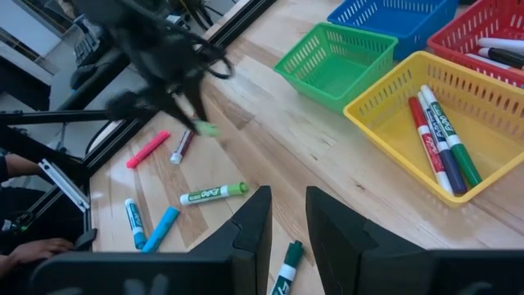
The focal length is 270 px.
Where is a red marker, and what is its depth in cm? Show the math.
Pixel: (162, 135)
Edges: (127, 167), (166, 132)
Apparent span = sqrt((166 - 127)^2 + (167 - 132)^2) = 52 px
True span: about 11.6 cm
Distance = focal length * true span / apparent span = 270 * 11.6 / 52 = 60.2 cm
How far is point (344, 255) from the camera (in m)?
0.068
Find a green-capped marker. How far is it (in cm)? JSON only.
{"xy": [226, 191], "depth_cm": 39.2}
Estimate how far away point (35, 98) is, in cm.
362.1
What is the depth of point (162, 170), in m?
0.532
